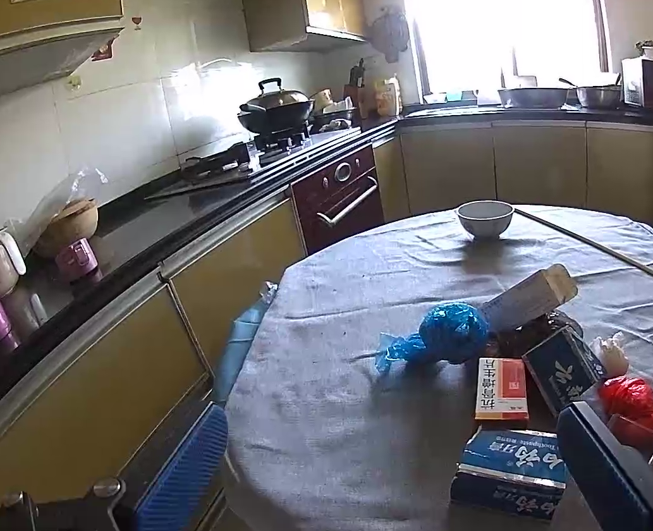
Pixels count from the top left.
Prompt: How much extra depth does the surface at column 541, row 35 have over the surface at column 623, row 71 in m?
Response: 0.27

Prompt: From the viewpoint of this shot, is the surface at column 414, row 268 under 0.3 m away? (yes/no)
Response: No.

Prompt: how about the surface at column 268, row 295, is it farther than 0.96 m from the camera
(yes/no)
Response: No.

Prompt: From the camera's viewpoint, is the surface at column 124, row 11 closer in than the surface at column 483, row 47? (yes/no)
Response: Yes.

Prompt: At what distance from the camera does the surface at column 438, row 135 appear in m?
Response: 1.65

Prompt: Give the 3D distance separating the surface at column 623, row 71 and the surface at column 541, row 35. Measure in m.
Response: 0.52

